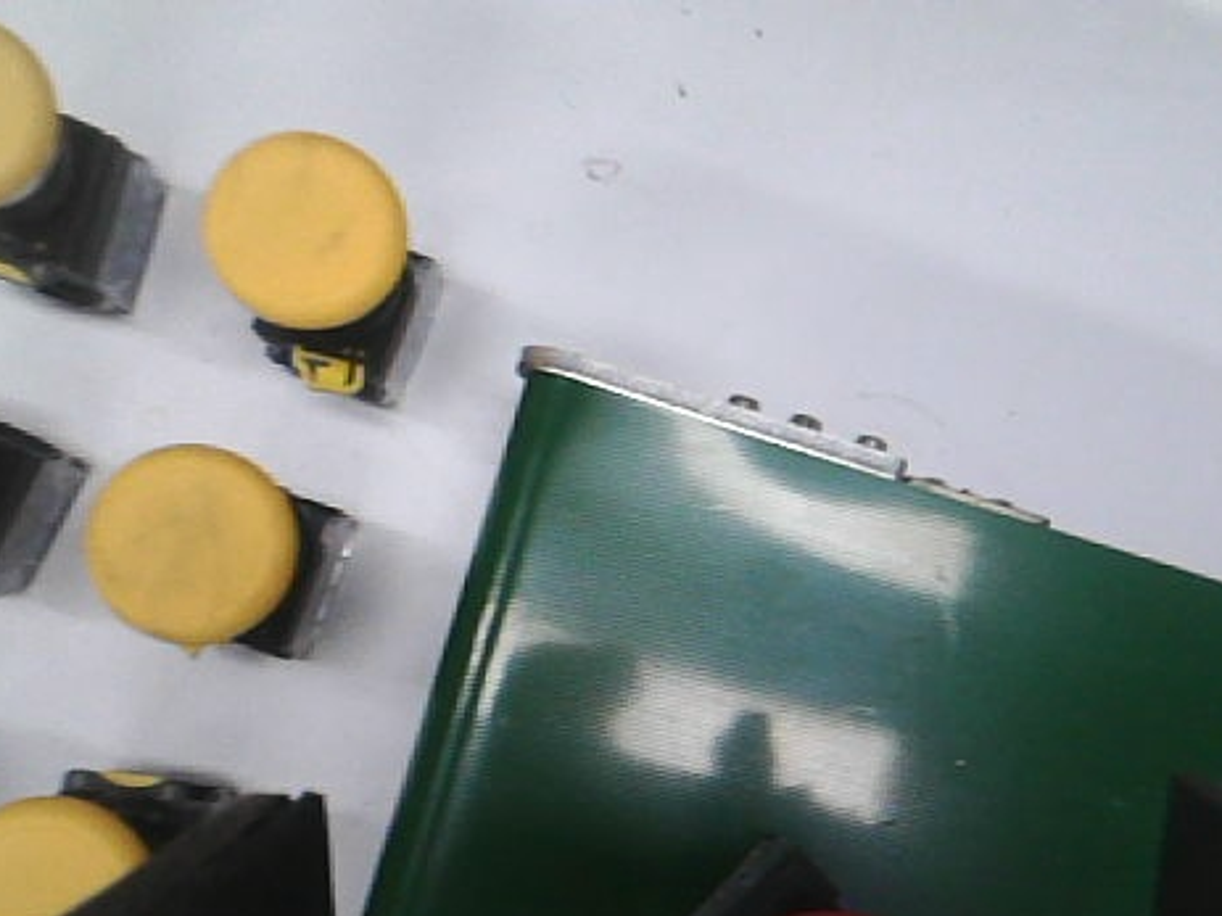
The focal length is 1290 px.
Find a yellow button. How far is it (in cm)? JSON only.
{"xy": [307, 236], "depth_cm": 24.9}
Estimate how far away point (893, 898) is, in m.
0.259
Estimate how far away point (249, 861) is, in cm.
9.4
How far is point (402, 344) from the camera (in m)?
0.299
